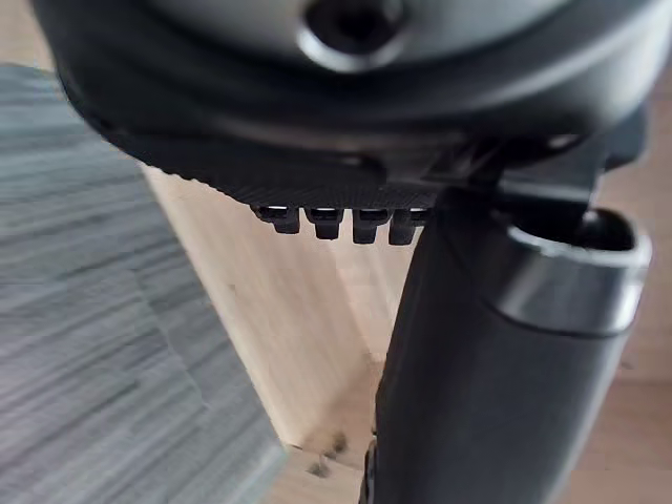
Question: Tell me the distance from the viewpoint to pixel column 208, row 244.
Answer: 65.2 centimeters.

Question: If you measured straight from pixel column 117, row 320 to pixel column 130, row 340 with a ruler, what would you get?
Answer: 4.4 centimeters.

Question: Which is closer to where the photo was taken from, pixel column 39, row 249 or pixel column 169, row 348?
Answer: Pixel column 39, row 249.

